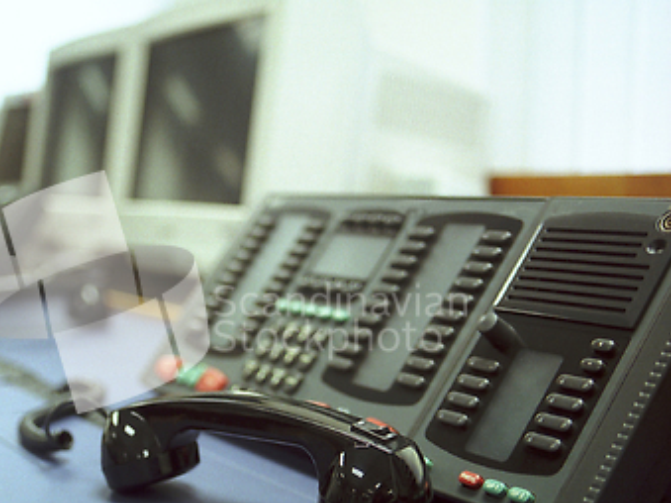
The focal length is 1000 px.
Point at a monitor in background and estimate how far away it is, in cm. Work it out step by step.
Location: (198, 113)
Endpoints: (175, 201), (222, 24)
Span in pixels = sqrt((222 - 175)**2 + (201 - 24)**2) = 183 px
Actual span ~ 22.2 cm
Depth = focal length * actual span / span in pixels = 1000 * 22.2 / 183 = 121.3 cm
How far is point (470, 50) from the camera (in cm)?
171.1
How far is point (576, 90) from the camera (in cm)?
158.4
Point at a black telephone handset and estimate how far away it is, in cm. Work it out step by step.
Location: (335, 442)
Endpoints: (109, 418), (430, 490)
Span in pixels = sqrt((430 - 109)**2 + (490 - 418)**2) = 329 px
Actual span ~ 22.7 cm
Depth = focal length * actual span / span in pixels = 1000 * 22.7 / 329 = 69.0 cm
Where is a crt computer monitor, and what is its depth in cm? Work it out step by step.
Location: (78, 111)
Endpoints: (56, 191), (101, 34)
Span in pixels = sqrt((101 - 56)**2 + (191 - 34)**2) = 163 px
Actual span ~ 24.2 cm
Depth = focal length * actual span / span in pixels = 1000 * 24.2 / 163 = 148.5 cm
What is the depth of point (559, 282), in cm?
72.0
